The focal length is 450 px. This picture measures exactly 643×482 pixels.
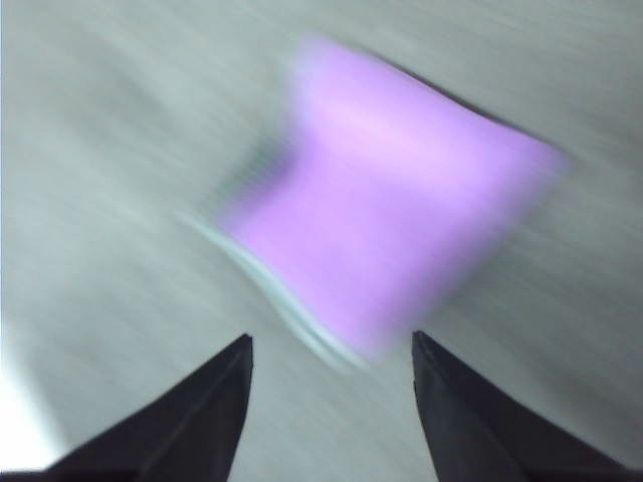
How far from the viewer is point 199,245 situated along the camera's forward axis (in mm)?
258

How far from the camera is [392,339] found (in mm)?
211

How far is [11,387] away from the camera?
0.934ft

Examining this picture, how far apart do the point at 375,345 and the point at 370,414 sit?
0.030 m

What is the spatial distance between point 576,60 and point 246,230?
175 mm

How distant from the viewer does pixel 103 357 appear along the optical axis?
26.5 cm

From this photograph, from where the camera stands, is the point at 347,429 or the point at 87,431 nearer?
the point at 347,429

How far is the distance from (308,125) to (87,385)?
0.643ft

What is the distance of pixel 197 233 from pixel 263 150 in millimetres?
61

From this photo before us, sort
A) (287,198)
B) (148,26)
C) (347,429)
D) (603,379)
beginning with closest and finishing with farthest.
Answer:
(603,379) < (347,429) < (287,198) < (148,26)

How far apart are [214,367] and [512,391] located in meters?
0.137

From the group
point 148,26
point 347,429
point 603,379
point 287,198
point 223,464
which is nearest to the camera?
point 223,464

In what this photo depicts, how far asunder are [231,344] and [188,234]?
159mm

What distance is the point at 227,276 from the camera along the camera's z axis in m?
0.248

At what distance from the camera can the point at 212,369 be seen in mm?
102

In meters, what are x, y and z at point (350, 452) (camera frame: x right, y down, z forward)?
(0.009, 0.097, 0.208)

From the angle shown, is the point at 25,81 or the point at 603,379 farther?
the point at 25,81

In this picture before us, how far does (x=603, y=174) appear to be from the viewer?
0.633 ft

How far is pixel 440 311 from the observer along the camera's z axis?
20.5 centimetres

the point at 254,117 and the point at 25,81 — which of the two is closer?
the point at 254,117

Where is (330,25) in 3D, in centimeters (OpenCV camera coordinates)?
(0.0, -12.1, 25.7)

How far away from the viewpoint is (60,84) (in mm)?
328

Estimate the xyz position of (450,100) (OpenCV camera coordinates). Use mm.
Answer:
(55, -63, 206)
